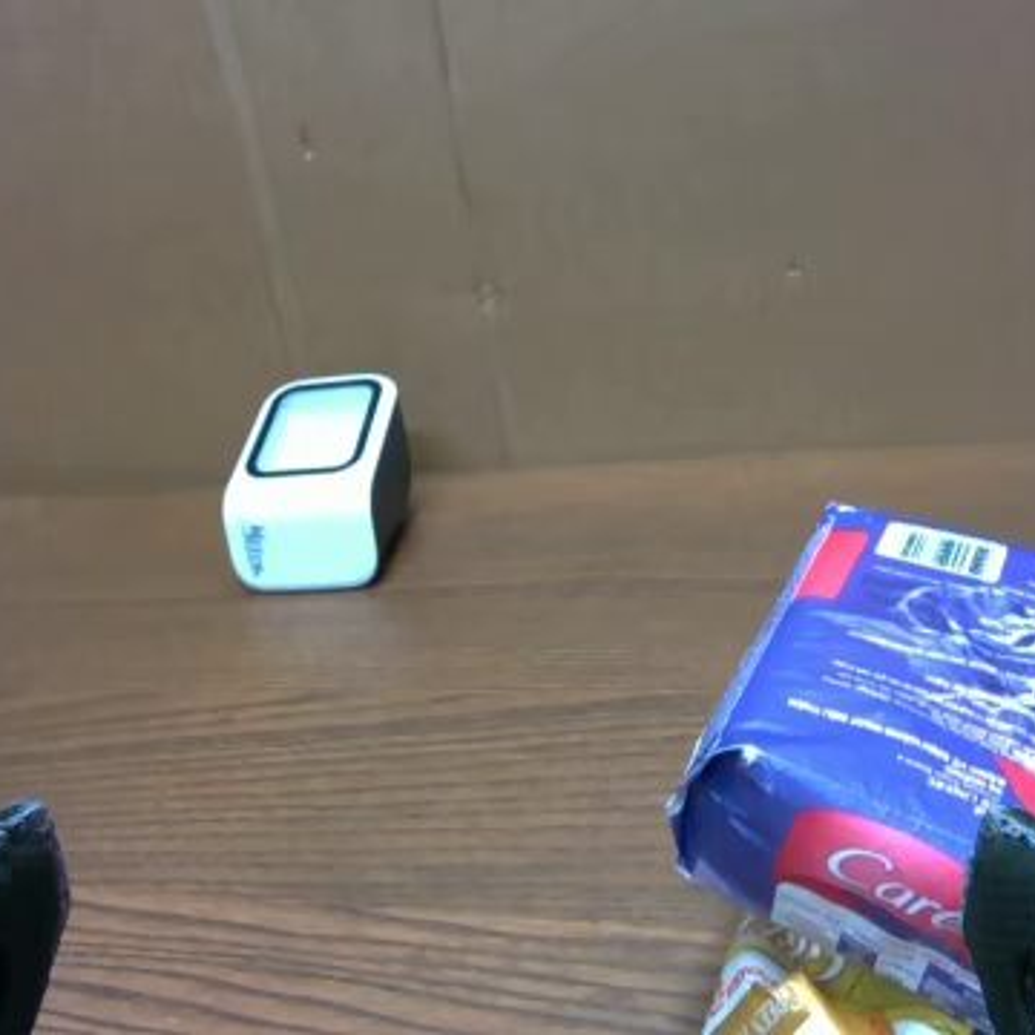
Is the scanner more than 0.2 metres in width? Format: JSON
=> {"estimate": false}
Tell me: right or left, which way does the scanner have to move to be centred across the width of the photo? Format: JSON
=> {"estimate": "right"}
